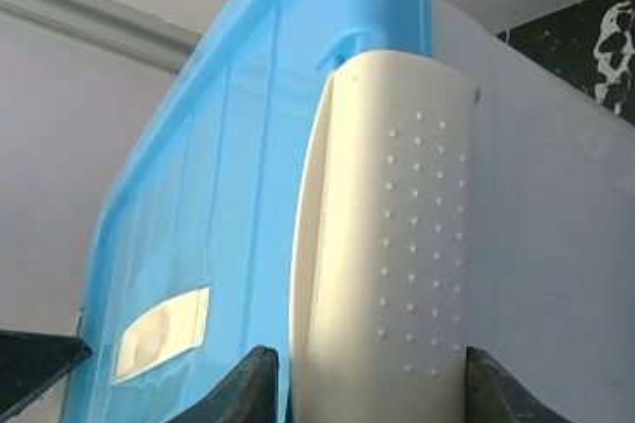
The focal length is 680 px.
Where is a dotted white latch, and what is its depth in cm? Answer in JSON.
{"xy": [381, 227], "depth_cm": 13.3}
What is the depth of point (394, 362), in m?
0.13
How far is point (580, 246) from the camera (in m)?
0.20
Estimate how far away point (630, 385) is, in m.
0.21
